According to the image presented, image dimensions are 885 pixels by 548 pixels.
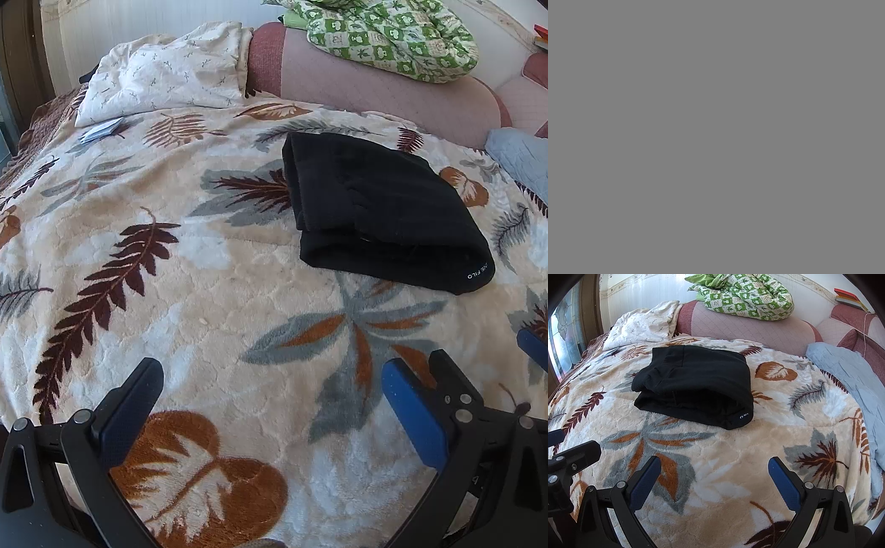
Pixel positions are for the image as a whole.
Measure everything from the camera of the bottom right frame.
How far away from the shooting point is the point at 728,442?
0.519ft

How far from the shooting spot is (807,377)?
0.993 ft

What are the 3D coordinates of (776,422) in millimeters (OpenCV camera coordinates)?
(96, 5, 184)

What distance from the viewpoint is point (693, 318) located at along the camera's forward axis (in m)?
0.456

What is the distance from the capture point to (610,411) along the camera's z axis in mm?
176

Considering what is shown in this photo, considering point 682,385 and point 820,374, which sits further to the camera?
point 820,374

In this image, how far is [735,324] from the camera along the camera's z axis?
0.452 meters

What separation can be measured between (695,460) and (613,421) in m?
0.152

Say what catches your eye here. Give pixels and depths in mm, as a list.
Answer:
- pants (695, 388): 133 mm

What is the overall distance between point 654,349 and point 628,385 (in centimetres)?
9.5

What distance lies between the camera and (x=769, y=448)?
0.155 metres

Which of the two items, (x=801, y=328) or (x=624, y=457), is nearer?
(x=624, y=457)

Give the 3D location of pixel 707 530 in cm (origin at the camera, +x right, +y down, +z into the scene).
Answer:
(-0.7, 10.5, 8.9)

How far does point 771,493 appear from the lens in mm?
116

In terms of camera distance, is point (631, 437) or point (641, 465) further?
point (631, 437)

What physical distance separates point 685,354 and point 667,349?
0.138 feet

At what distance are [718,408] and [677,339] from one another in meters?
0.459

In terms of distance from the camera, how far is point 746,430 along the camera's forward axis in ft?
0.560
